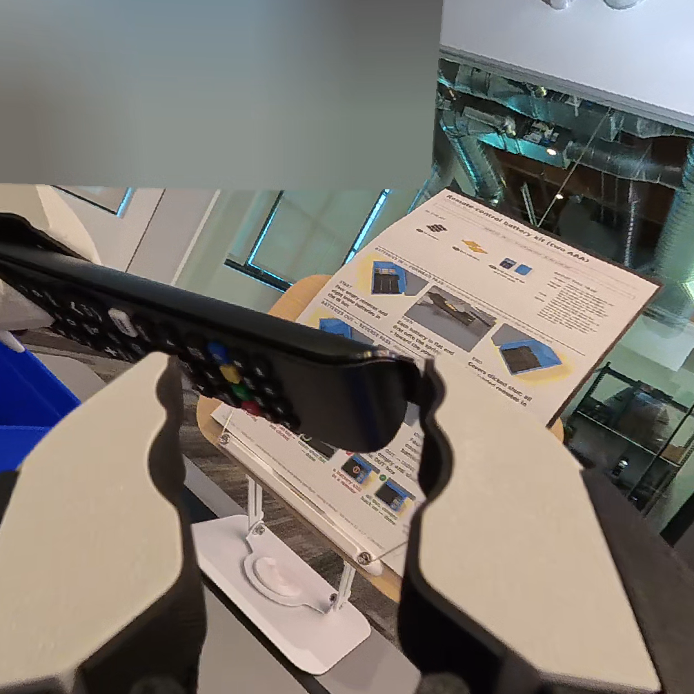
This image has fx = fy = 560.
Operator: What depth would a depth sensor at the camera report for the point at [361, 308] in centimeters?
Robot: 62.2 centimetres.
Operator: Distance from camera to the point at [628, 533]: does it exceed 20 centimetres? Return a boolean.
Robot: False
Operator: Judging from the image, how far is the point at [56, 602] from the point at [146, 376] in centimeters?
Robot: 5.5 centimetres.
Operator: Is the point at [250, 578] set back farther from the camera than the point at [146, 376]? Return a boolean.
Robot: True
